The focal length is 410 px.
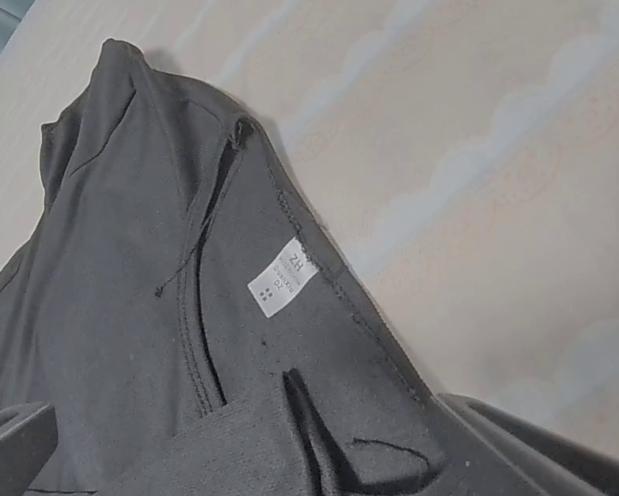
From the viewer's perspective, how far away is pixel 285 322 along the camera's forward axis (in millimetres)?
171

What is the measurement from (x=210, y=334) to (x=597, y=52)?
0.642 ft

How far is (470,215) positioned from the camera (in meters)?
0.142

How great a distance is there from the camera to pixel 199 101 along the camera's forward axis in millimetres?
232

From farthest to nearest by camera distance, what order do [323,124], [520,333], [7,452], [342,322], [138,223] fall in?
[138,223] → [323,124] → [342,322] → [520,333] → [7,452]

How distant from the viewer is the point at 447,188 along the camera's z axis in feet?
0.486

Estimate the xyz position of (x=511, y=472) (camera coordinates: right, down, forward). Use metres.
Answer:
(0.037, 0.040, 0.067)

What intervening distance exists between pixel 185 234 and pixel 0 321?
0.285m

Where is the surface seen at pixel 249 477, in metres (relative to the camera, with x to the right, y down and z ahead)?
(-0.020, 0.089, 0.148)

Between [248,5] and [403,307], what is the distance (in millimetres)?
216

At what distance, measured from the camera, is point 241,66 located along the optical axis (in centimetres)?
23.0

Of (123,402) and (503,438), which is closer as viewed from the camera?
(503,438)

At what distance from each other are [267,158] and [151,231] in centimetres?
8.9

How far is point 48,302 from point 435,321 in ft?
0.946

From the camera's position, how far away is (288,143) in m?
0.195

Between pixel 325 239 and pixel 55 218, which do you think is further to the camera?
pixel 55 218

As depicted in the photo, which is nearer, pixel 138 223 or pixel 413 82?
pixel 413 82

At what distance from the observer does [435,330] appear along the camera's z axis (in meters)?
0.140

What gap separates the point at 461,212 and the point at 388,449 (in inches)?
3.31

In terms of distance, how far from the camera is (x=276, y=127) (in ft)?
0.663

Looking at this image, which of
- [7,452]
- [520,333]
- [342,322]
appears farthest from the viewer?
[342,322]

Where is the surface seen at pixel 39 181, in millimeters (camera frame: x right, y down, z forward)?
(-292, -69, 379)

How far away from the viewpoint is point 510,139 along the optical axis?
138 millimetres
